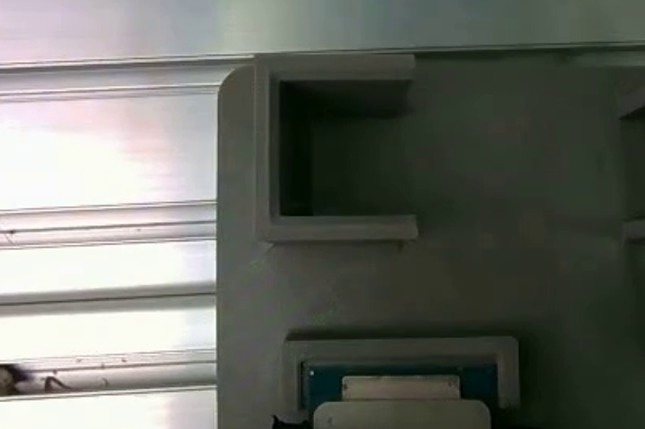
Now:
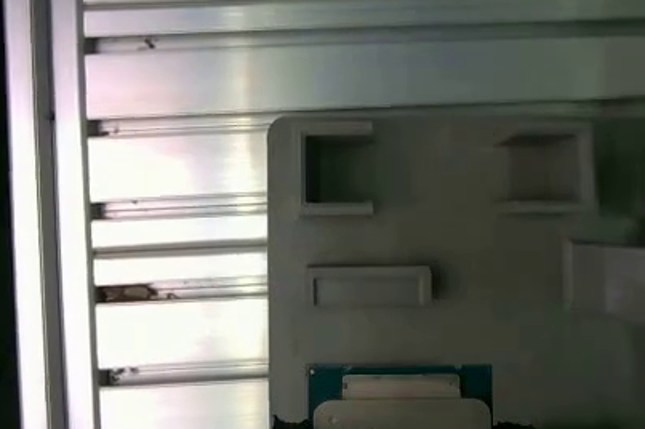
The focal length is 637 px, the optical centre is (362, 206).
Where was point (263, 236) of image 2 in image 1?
[211, 278]
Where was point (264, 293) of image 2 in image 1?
[211, 380]
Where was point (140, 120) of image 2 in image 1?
[3, 76]
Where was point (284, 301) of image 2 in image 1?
[249, 397]
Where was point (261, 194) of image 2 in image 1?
[212, 204]
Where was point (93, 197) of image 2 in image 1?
out of view
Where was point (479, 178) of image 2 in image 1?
[595, 175]
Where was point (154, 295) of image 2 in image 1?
[22, 382]
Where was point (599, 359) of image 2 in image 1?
out of view
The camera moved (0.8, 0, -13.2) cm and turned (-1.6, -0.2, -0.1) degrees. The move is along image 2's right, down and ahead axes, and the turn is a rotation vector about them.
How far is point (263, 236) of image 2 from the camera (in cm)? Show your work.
In image 1: (211, 278)
Lens distortion: small
Corrected for the turn = (211, 278) rotated by (1.6, 0.2, 0.1) degrees = (214, 260)
Shift in x = 214 - 263 = -49 px
Pixels from centre = 214 - 362 = -148 px
Depth = (focal length * move right - pixels from centre * move ahead) / shift = (637 * 0.8 - (-148) * (-13.2)) / (-49) = (509.6 - 1953.6) / (-49) = -1444 / (-49) = 29.5 cm
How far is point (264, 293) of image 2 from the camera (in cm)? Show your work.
In image 1: (211, 380)
Lens distortion: small
Corrected for the turn = (211, 380) rotated by (1.6, 0.2, 0.1) degrees = (214, 361)
Shift in y = 361 - 293 = 68 px
Pixels from centre = 361 - 206 = 155 px
Depth = (focal length * move down - pixels from centre * move ahead) / shift = (637 * 0 - 155 * (-13.2)) / 68 = (0 - (-2046)) / 68 = 2046 / 68 = 30.1 cm
